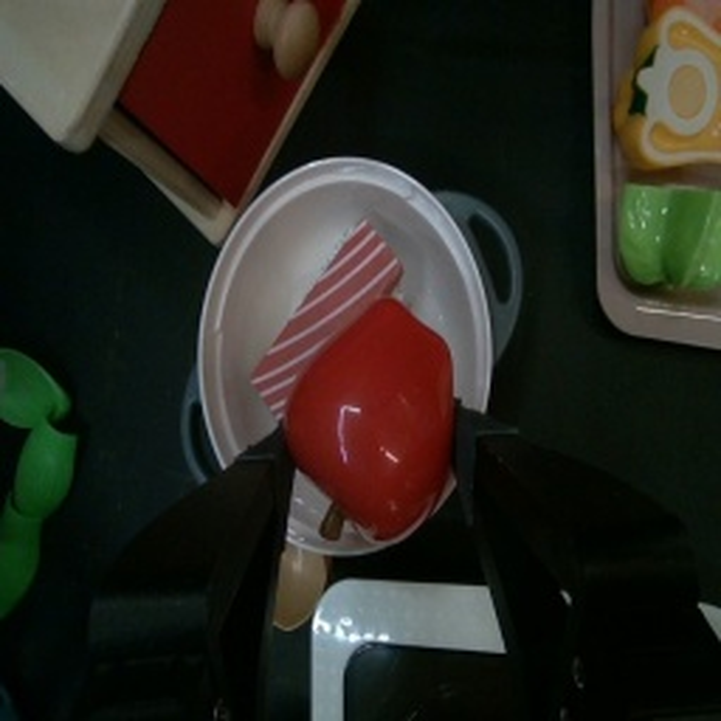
1. Is the surface at (108, 550) less than 60cm from the camera? Return a boolean.
true
2. Report the depth value at the surface at (345, 302).
20.5cm
3. Please report the distance between the lens and the surface at (297, 333).
20.6cm
4. Estimate how far from the lens the surface at (299, 564) is.
22.3cm
